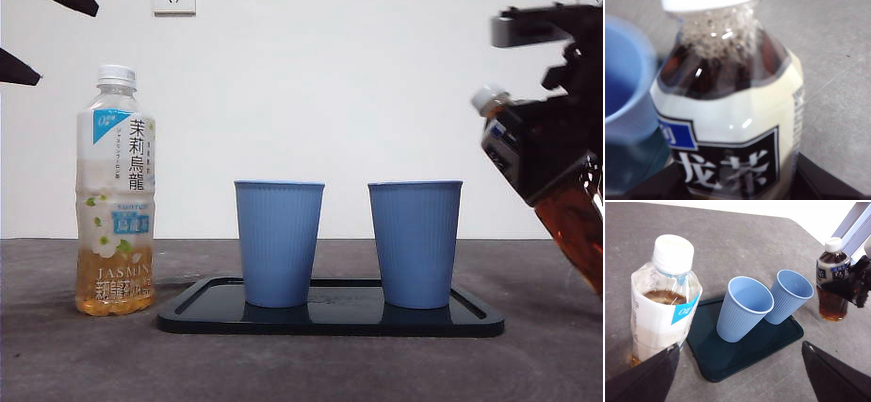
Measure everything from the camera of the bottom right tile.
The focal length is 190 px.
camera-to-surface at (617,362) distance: 10.7in
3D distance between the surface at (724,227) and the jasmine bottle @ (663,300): 23.3in
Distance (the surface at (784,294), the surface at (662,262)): 10.3in
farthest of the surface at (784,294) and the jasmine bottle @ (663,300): the surface at (784,294)
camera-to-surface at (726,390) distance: 12.1in
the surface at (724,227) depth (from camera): 27.1in
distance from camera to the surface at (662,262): 5.8in
